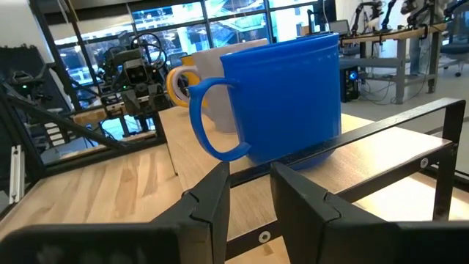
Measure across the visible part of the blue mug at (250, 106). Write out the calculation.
Physical size ≈ 11.0 cm
Opposite edges: (190, 119), (339, 88)
Apparent size = sqrt((339 - 190)^2 + (119 - 88)^2) = 152 px
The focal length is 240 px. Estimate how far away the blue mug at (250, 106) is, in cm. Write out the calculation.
Depth = focal length * physical size / apparent size = 240 * 11.0 / 152 = 17.4 cm
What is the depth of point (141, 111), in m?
0.541
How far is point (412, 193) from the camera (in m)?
0.336
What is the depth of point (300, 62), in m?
0.157
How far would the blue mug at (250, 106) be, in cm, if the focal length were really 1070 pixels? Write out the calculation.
Depth = focal length * physical size / apparent size = 1070 * 11.0 / 152 = 77.4 cm
